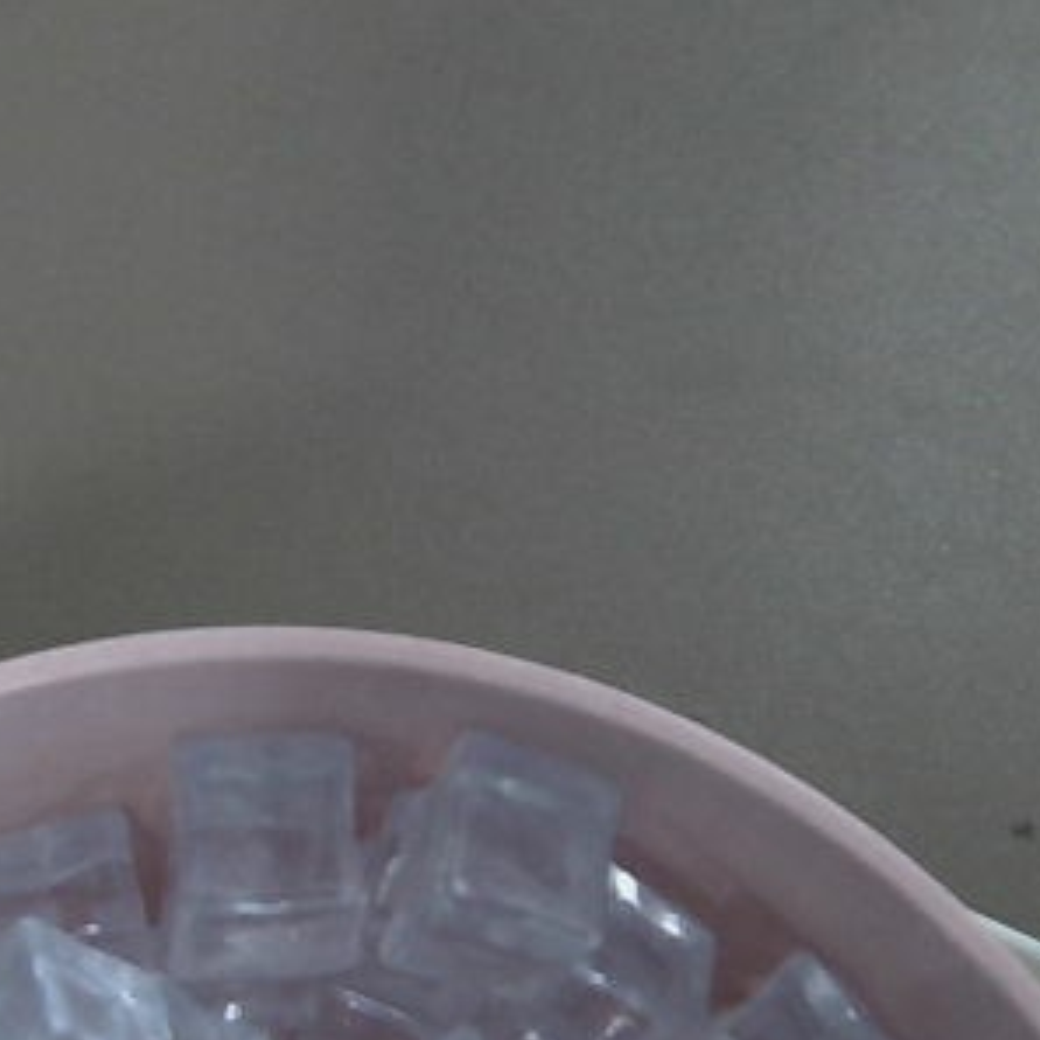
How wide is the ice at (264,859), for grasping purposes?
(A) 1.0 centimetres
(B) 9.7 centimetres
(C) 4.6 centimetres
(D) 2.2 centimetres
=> (D)
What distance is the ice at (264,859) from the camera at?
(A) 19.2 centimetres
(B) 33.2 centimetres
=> (A)
